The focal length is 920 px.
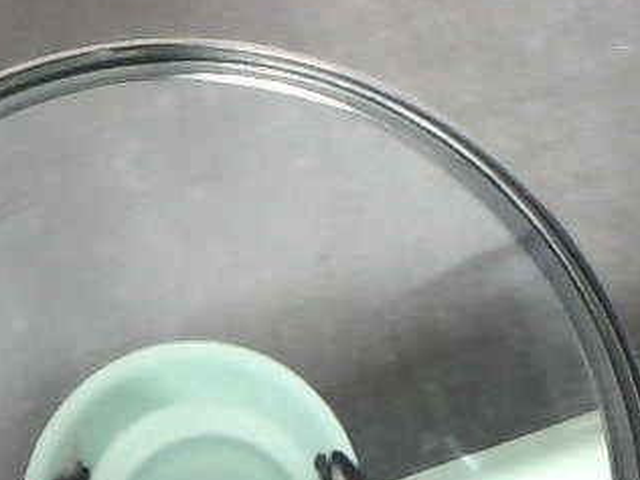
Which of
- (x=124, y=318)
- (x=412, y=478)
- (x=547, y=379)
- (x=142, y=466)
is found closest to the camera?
(x=142, y=466)

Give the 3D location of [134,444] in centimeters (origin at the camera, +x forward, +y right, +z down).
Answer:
(10.5, -2.1, 2.4)

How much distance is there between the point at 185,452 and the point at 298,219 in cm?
26.5

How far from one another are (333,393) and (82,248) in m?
0.113

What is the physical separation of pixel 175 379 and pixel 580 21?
1.104 feet

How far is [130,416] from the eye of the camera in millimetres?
113

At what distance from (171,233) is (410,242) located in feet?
0.313

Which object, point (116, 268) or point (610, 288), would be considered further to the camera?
point (610, 288)

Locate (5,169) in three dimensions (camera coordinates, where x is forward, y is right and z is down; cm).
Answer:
(34.9, -12.3, -2.8)

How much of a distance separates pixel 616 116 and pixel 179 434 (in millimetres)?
334

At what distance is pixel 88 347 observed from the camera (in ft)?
1.120

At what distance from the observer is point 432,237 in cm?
37.6

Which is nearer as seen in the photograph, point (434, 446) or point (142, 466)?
point (142, 466)

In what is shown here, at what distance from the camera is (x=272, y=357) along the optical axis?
354mm

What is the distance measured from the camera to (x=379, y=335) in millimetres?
364

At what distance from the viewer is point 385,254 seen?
0.371m

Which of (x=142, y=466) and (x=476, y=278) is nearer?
(x=142, y=466)

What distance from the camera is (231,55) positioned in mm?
158

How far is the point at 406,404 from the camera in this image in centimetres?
35.9

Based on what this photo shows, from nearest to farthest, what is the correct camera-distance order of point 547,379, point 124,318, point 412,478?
point 412,478 → point 124,318 → point 547,379

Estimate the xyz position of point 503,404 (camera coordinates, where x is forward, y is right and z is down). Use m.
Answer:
(0.365, 0.070, 0.064)

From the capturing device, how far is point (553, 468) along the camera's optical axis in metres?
0.266

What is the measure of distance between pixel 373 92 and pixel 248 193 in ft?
0.681
